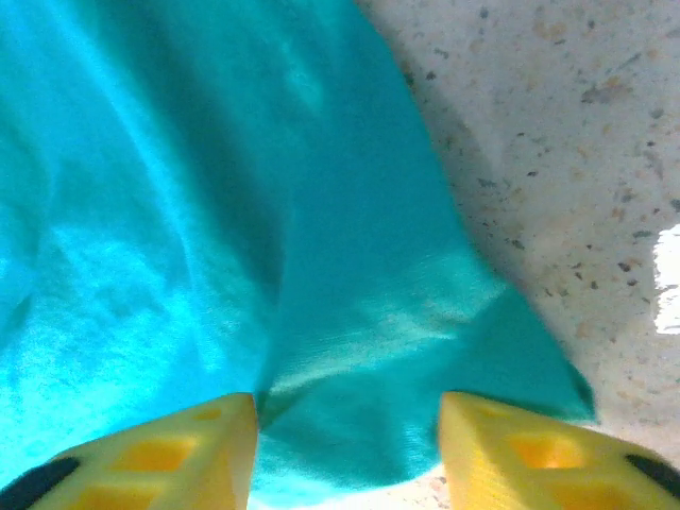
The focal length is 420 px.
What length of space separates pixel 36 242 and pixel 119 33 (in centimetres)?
6.9

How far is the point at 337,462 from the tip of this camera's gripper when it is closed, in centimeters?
1.9

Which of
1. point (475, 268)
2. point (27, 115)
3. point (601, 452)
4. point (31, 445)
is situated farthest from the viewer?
point (31, 445)

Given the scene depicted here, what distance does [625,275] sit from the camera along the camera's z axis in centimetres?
7.8

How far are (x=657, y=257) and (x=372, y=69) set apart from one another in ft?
0.205

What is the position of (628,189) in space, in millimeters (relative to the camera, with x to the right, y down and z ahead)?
(50, -12, 72)

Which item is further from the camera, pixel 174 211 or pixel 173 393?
pixel 173 393

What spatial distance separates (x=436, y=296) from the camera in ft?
0.285

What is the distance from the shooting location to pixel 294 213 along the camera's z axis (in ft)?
0.305

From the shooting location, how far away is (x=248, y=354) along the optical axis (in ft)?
0.351

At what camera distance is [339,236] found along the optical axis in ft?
0.295

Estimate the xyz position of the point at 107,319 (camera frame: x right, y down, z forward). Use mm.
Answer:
(-68, 18, 121)

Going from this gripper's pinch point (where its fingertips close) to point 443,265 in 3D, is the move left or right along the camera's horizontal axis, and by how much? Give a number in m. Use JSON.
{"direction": "right", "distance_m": 0.019}

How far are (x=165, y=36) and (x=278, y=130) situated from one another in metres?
0.031

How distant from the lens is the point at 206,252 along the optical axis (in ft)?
0.327

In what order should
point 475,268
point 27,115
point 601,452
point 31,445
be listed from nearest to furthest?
1. point 601,452
2. point 475,268
3. point 27,115
4. point 31,445

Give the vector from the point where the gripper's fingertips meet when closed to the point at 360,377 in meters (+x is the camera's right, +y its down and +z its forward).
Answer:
(0.003, -0.007, 0.004)

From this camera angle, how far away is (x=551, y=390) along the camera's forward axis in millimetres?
88

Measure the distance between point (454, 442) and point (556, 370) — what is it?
27 mm

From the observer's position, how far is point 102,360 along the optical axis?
126 millimetres

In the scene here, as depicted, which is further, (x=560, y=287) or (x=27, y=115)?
(x=27, y=115)

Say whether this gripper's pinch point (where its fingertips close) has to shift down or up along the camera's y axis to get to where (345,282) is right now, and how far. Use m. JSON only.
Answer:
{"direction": "up", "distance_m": 0.030}

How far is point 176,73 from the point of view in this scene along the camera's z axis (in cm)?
9.0

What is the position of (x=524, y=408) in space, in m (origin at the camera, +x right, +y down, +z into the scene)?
(0.039, 0.032, 0.089)

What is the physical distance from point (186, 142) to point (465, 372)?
0.264 ft

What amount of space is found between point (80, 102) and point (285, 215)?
60 millimetres

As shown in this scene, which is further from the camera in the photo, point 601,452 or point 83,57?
point 83,57
